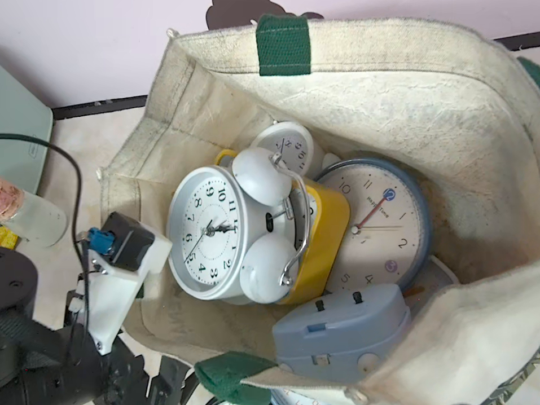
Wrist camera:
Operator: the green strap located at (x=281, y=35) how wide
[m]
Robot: approximately 0.041 metres
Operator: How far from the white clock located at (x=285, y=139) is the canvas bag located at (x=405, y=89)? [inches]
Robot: approximately 4.6 inches
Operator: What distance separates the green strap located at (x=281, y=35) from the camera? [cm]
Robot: approximately 27.7 centimetres
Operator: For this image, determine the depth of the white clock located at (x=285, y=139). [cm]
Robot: approximately 34.8 centimetres
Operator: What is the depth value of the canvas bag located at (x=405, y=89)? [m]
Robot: approximately 0.261 metres
